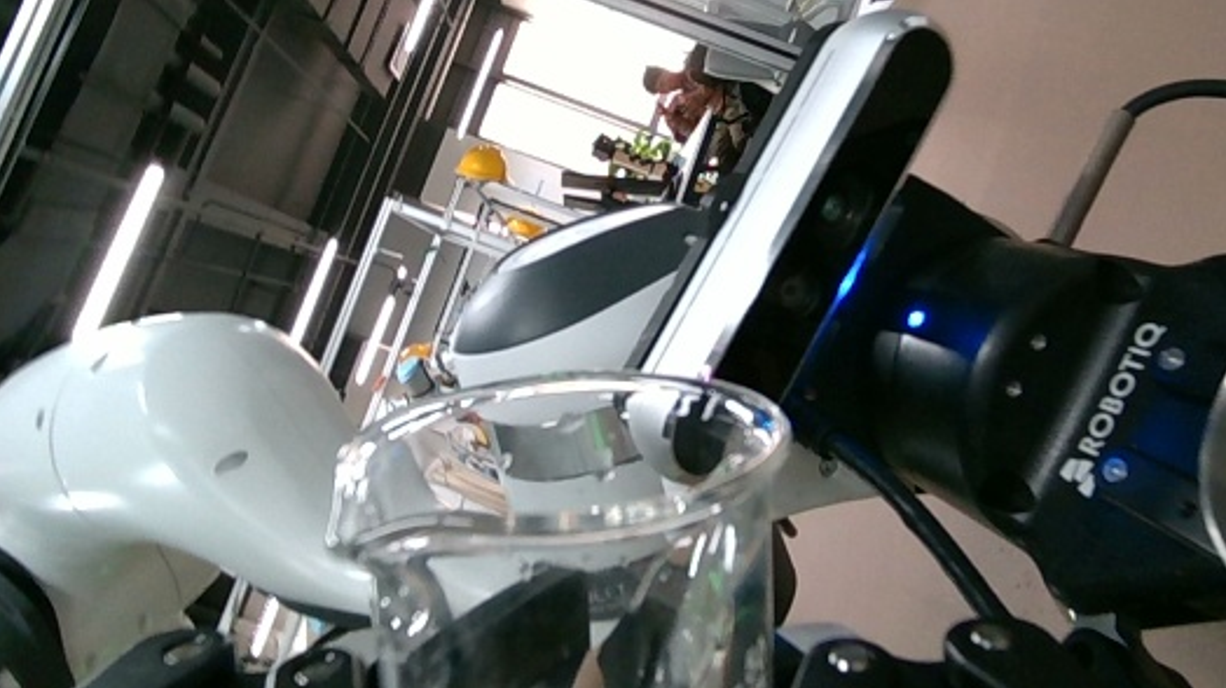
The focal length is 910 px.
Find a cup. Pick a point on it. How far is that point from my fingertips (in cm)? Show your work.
Where the fingertips would meet: at (614, 572), depth ≈ 16.4 cm
Cup: at (562, 537), depth ≈ 10.0 cm
Forward = object depth - fingertip depth = 10.0 - 16.4 = -6.4 cm
Right of the fingertips ≈ -0.1 cm
Down from the fingertips ≈ -2.7 cm
Straight-line distance = √(forward² + right² + down²) = √((-6.4)² + (-0.1)² + (-2.7)²) = 6.9 cm
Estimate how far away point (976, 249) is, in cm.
24.4
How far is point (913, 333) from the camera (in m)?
0.236
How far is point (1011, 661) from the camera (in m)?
0.099
